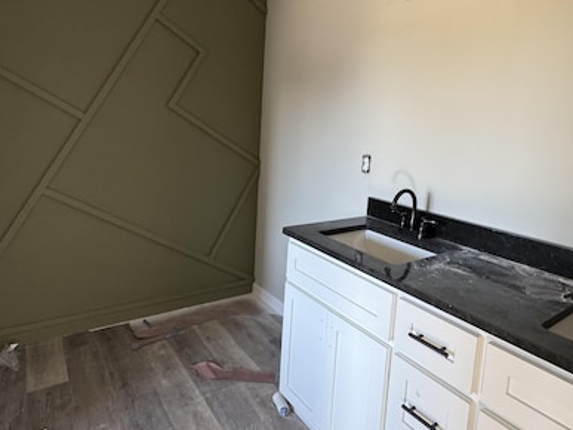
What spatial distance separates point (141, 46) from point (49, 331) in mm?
1809

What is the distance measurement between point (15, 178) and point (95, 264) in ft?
2.26

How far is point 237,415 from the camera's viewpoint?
6.95 feet

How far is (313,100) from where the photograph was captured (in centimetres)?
257

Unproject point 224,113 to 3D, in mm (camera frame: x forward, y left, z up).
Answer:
(2904, 437, 732)

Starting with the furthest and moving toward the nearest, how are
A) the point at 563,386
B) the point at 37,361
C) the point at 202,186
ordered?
the point at 202,186
the point at 37,361
the point at 563,386

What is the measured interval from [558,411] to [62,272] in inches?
100

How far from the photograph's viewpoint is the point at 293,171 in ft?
9.24

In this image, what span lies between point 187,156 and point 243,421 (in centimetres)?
162

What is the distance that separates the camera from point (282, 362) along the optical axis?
216cm

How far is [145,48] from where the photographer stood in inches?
98.4

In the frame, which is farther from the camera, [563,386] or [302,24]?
[302,24]

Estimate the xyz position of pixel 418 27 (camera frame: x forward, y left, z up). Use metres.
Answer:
(1.88, -0.63, 0.90)

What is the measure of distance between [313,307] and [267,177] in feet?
4.64

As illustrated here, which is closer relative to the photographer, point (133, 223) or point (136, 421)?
point (136, 421)

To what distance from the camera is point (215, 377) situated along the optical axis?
93.5 inches

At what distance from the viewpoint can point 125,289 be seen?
283cm

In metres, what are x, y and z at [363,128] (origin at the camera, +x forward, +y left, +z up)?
(2.24, -0.43, 0.49)

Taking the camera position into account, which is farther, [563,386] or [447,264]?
[447,264]

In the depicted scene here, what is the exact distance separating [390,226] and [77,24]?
2.06 meters

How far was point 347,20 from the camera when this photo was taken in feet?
7.38

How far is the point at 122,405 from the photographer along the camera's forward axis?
2150 millimetres

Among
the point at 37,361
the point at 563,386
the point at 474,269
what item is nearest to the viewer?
the point at 563,386
